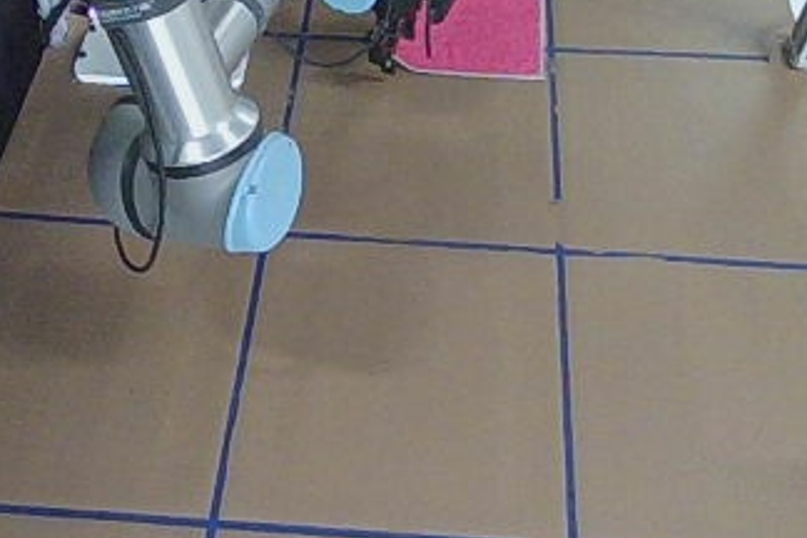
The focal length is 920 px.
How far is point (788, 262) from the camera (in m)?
1.229
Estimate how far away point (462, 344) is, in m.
1.155
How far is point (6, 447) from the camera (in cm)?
107.6
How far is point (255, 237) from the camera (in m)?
0.860
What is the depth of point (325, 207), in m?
1.278
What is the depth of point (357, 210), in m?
1.275
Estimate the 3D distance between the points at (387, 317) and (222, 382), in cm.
22.2
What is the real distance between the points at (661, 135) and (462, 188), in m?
0.316
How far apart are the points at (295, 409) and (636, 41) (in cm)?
83.1
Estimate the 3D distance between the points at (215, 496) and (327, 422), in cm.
15.4
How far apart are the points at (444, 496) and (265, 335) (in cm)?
30.6
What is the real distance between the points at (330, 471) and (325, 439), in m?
0.042
